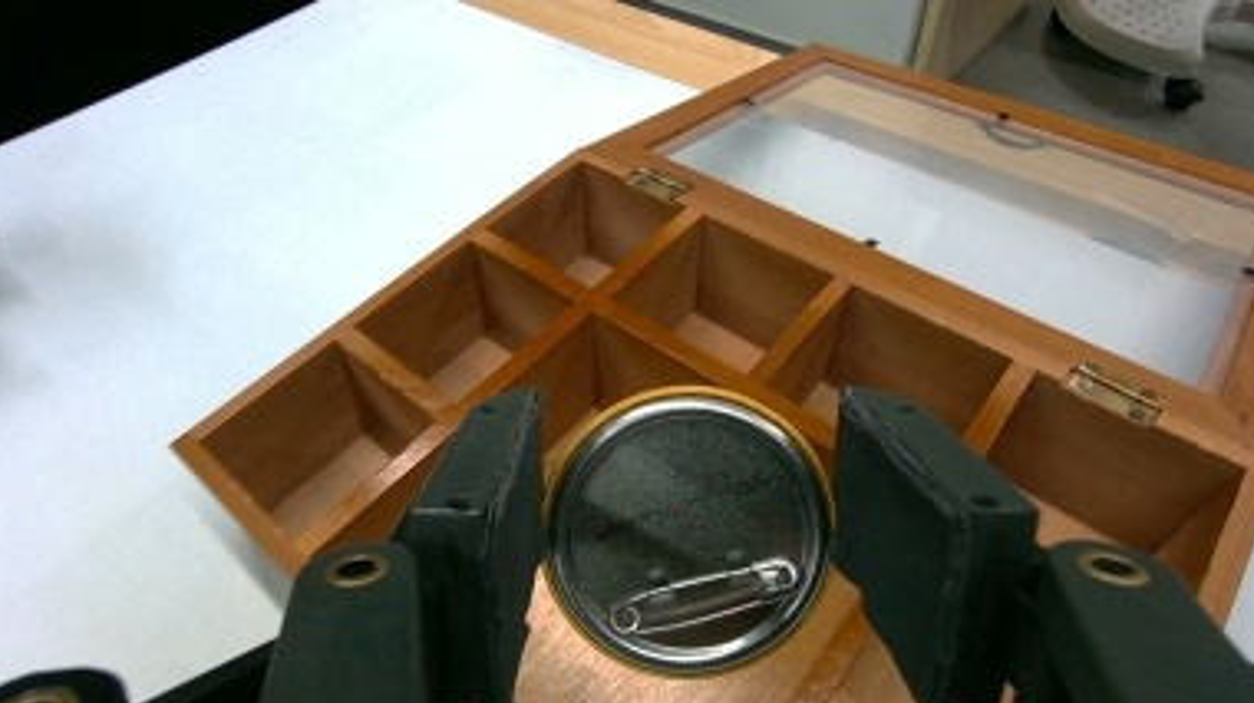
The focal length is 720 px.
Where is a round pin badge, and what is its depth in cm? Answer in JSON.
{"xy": [691, 529], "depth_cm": 9.4}
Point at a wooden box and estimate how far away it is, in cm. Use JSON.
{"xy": [721, 331], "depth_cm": 30.1}
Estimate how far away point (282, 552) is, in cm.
19.7
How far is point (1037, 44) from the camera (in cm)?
150.6
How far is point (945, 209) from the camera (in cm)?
33.9
